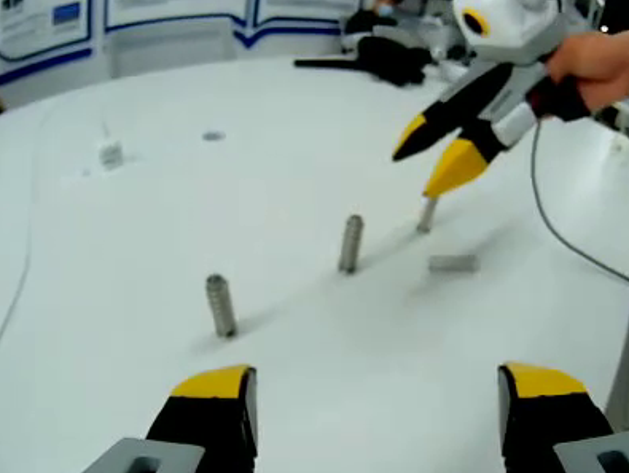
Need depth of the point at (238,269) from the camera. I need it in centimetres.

29.7 cm

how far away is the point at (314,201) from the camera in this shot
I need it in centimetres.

39.0 cm

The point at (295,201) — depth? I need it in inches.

15.2 in

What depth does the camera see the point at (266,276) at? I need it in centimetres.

29.3 cm

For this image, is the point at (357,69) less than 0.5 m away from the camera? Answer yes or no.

no

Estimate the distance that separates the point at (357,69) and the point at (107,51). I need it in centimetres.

79.7 cm

